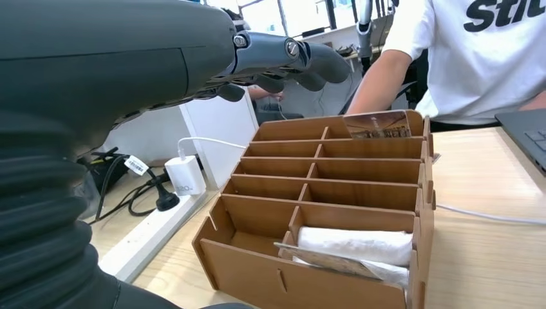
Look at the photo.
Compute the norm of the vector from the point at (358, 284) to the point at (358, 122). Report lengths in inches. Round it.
6 in.
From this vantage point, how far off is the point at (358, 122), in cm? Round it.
27 cm.
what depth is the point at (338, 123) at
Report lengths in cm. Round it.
30 cm.
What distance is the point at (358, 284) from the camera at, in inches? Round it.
8 in.
